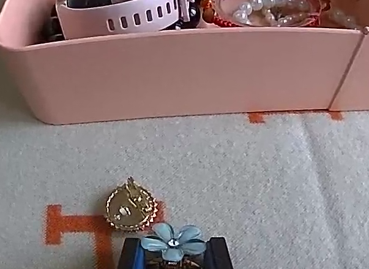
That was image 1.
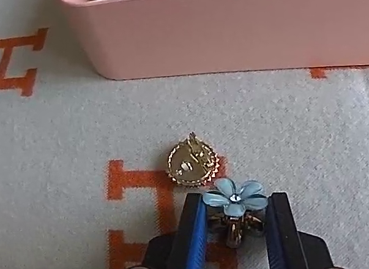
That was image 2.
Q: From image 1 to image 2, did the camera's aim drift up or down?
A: down
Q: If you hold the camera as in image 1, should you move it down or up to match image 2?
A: down
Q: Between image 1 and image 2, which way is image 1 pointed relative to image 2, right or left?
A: right
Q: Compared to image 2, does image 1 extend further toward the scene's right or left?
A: right
